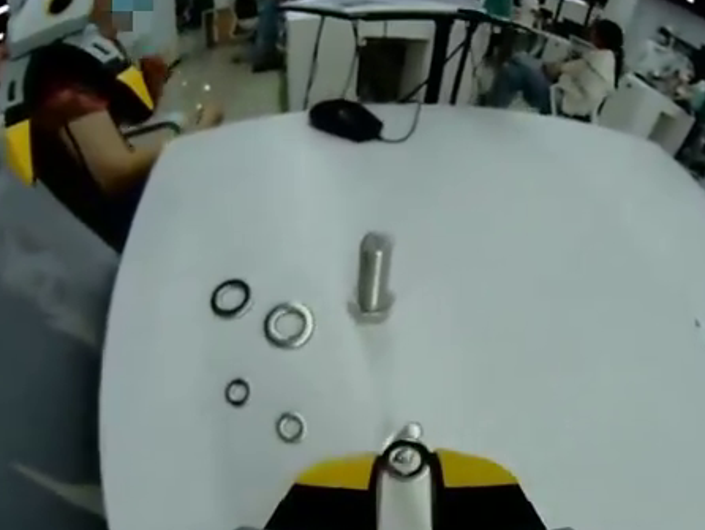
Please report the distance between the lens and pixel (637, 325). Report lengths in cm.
Estimated at 23.2 cm.
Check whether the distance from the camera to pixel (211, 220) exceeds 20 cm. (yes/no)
Yes.
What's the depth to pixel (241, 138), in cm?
Depth: 42.8 cm.
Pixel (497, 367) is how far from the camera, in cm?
Estimated at 21.1 cm.
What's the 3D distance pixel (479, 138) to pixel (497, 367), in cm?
About 35.8 cm apart.
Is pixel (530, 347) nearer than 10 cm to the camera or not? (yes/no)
No.
